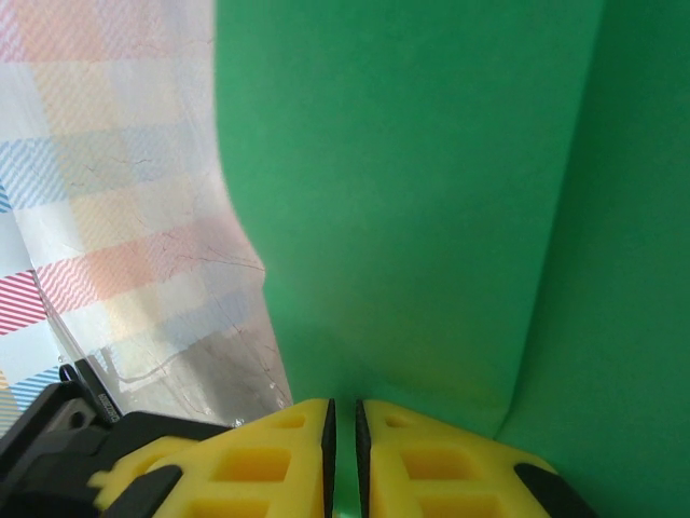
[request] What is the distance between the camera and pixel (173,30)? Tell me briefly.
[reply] Close to 4.0 inches.
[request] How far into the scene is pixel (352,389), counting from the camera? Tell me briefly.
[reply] Around 3.6 inches.
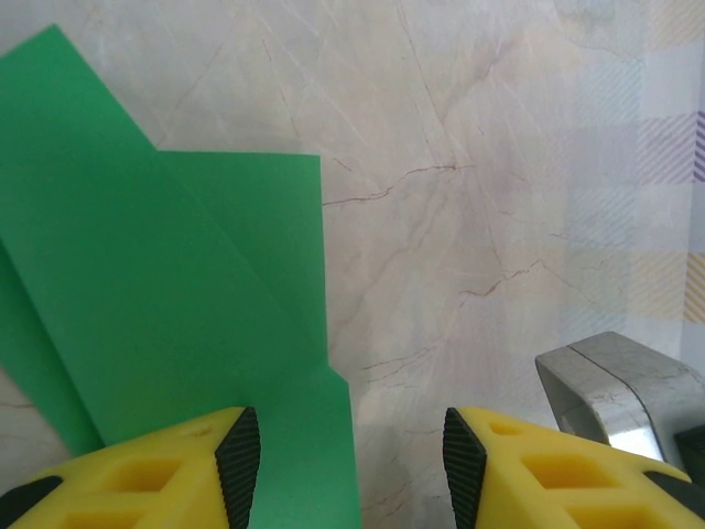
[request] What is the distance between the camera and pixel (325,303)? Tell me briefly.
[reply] Close to 4.4 inches.
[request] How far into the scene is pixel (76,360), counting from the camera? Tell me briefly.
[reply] Around 2.9 inches.
